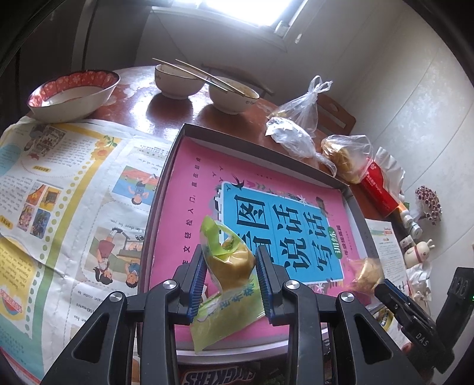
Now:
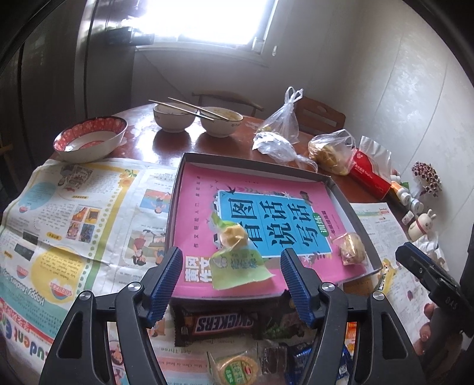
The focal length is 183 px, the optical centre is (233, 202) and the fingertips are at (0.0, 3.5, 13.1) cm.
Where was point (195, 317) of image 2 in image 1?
[182, 371]
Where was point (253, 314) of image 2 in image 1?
[256, 364]
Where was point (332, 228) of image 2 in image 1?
[345, 248]
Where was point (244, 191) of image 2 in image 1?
[255, 187]
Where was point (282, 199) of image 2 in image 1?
[298, 205]
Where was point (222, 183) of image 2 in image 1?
[228, 172]
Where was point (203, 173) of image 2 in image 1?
[205, 155]
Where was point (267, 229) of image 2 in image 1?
[279, 245]
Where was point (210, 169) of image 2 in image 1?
[214, 150]
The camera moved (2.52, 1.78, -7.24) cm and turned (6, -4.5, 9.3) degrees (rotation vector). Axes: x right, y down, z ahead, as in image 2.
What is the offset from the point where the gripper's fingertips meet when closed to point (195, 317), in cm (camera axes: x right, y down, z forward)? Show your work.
Match in image 1: (182, 371)
Lens distortion: too large to triangulate
Depth ≈ 13.9 cm
Right of the camera ≈ -3.4 cm
Down from the camera ≈ 10.3 cm
From the fingertips = (right, down, depth) − fingertips = (-3.4, 10.3, 13.9) − (0.0, 3.5, 13.1) = (-3.4, 6.8, 0.8) cm
Between the fingers? no
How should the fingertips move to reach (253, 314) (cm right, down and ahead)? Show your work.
Match in image 1: (256, 364)
Lens distortion: too large to triangulate
Depth ≈ 15.2 cm
Right of the camera ≈ 1.9 cm
Down from the camera ≈ 10.8 cm
From the fingertips = (right, down, depth) − fingertips = (1.9, 10.8, 15.2) − (0.0, 3.5, 13.1) = (1.9, 7.3, 2.1) cm
Between the fingers? no
